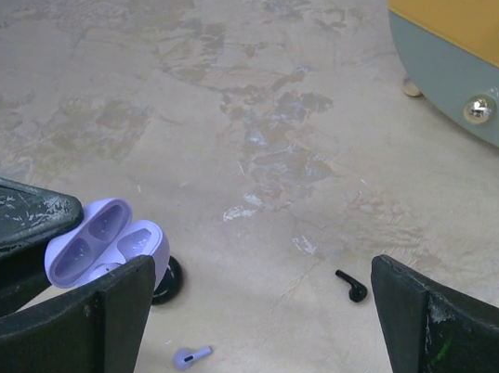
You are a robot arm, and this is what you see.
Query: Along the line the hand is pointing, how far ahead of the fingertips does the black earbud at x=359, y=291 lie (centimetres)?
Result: 6 cm or so.
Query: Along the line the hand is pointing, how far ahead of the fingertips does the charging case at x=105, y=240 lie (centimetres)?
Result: 2 cm or so.
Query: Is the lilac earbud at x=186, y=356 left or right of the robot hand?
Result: left
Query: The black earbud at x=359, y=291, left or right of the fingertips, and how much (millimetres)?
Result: Just about 79 mm right.
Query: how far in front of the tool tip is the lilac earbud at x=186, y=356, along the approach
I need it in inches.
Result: Looks like 1 in.
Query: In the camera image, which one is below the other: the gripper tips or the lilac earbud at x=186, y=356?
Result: The lilac earbud at x=186, y=356 appears below the gripper tips in the camera image.
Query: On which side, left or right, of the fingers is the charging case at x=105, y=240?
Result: Left, I think.
